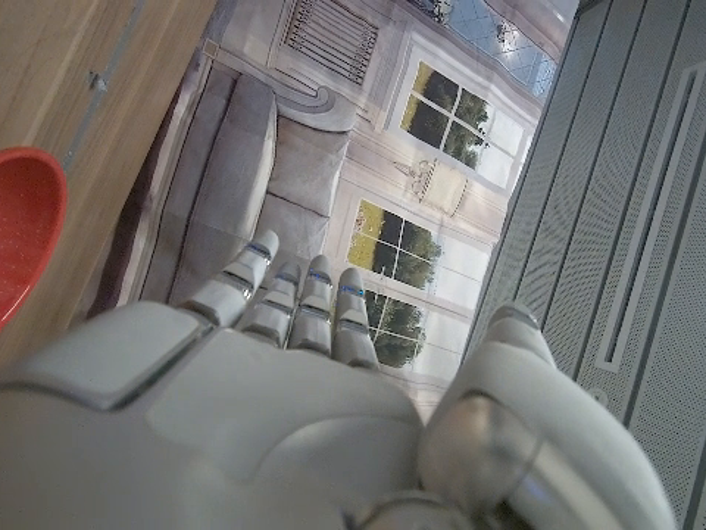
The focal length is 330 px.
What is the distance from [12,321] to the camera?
1.346 ft

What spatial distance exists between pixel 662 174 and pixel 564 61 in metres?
1.113

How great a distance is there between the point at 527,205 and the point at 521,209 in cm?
3.7

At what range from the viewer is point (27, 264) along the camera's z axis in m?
0.291

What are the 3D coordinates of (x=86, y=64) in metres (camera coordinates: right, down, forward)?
(-0.273, -0.190, 0.345)

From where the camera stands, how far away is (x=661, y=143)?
1323 millimetres

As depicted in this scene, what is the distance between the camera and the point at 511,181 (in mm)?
934

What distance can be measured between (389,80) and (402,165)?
0.185 meters

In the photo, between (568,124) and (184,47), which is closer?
(184,47)

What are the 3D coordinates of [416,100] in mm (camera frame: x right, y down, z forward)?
(161, -376, 817)

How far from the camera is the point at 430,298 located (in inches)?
33.03

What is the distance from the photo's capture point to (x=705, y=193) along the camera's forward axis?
1131 mm

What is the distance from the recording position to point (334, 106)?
75.3 cm

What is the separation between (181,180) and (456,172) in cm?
65.7

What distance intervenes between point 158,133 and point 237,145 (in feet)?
0.466

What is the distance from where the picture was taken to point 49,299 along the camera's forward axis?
483mm

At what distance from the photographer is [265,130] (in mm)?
703

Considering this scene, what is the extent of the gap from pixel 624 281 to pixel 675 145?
0.546 metres

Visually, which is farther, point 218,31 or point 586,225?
point 586,225

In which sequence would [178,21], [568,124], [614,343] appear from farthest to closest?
[568,124] > [614,343] > [178,21]

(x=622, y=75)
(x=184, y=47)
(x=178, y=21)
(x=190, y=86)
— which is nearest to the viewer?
(x=178, y=21)

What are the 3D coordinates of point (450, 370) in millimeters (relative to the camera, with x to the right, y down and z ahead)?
(274, 272, 896)

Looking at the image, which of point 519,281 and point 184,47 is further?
point 519,281
